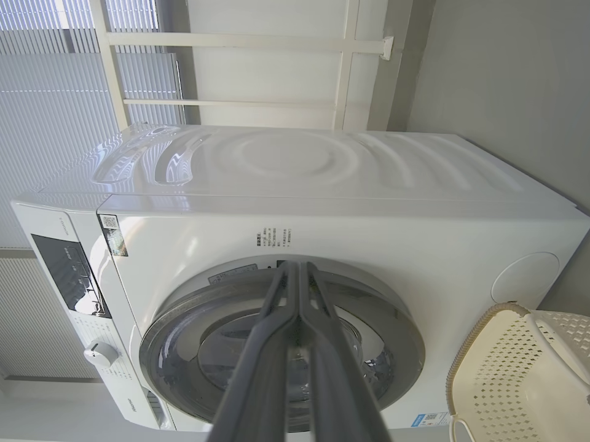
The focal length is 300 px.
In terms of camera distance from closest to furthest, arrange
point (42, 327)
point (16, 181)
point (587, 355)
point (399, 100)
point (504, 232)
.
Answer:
point (587, 355), point (504, 232), point (399, 100), point (16, 181), point (42, 327)

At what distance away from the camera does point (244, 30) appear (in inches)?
35.85

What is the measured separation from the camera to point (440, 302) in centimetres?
46.8

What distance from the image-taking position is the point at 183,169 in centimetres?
47.0

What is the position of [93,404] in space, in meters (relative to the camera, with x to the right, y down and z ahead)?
(-1.034, 0.948, 1.483)

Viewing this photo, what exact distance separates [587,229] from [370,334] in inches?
12.81

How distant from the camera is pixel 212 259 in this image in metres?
0.411

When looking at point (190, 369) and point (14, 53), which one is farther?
point (14, 53)

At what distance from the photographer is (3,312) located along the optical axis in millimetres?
1381

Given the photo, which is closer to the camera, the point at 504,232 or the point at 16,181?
the point at 504,232

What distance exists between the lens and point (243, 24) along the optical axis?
90.2 centimetres

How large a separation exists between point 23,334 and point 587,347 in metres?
2.104

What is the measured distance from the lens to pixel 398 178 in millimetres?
466

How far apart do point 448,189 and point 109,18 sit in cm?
99.9

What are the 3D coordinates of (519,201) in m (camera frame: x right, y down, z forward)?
(0.315, -0.028, 0.420)

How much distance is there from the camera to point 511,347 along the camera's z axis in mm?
491

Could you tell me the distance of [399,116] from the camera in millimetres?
903

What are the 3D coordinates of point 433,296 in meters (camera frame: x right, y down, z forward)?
(0.211, 0.114, 0.458)

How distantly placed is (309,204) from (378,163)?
0.598 ft

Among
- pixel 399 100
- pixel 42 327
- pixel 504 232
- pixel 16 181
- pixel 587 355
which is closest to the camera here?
pixel 587 355

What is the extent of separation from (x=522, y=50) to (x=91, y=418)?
2.118 m

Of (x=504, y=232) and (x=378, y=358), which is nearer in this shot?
(x=504, y=232)

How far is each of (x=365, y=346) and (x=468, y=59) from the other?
68.6 cm
